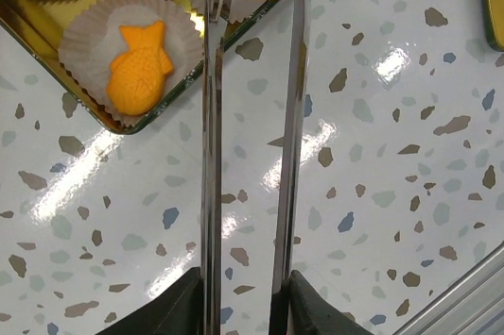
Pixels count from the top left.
Should the gold tin at (37, 12) be slid right or left to be centred horizontally, assuming the camera doesn't move?
Right.
Quick one: is the paper cup at (92, 42) right or left of the gripper in the frame?
Left.
Is advancing the gripper 10 centimetres too little to take its fingertips up to the gold tin at (37, 12)? (Y/N)
Y.
